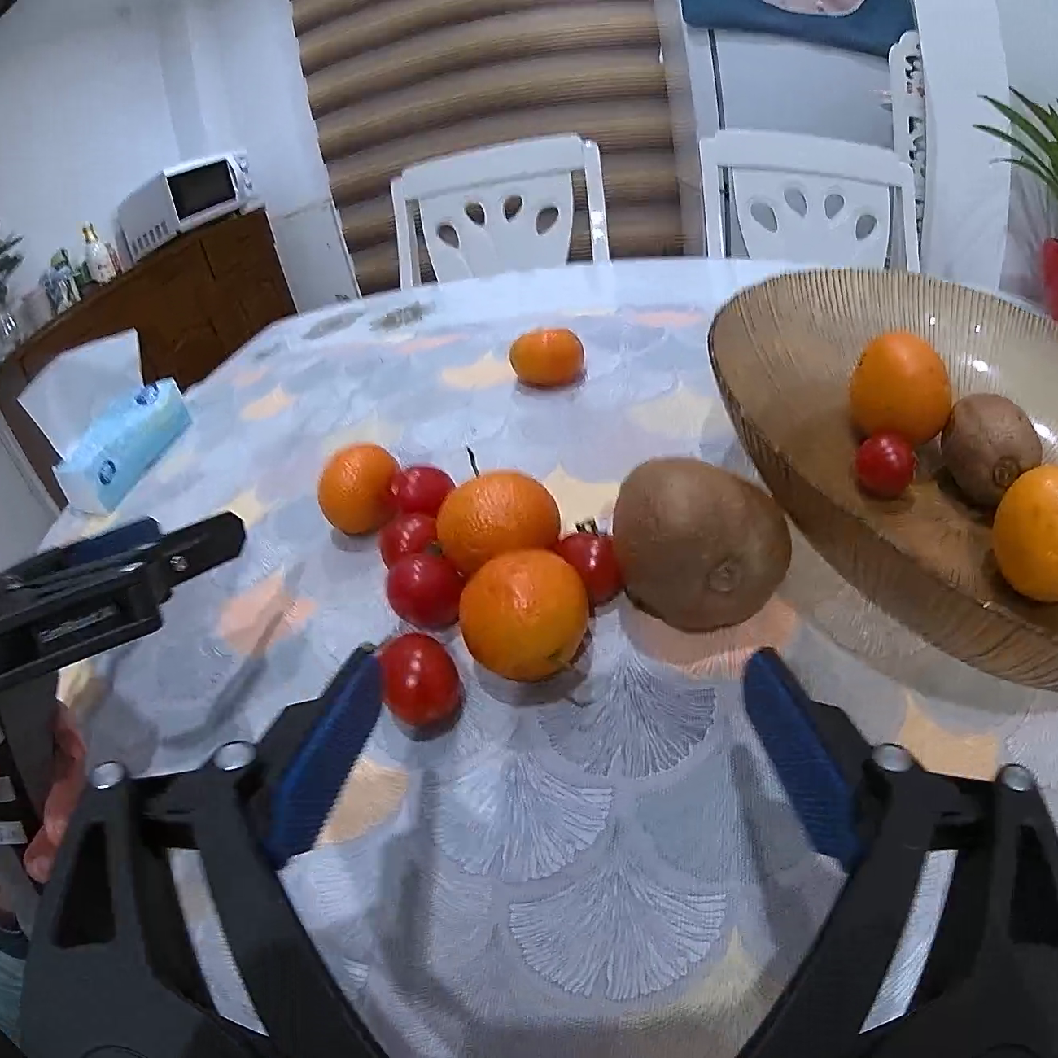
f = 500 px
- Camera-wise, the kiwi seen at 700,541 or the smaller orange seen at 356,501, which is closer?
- Should be the kiwi.
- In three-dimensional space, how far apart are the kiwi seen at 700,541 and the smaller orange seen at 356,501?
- They're about 14.8 centimetres apart.
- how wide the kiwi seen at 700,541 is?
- Looks like 5.8 centimetres.
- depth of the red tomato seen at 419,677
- 14.6 centimetres from the camera.
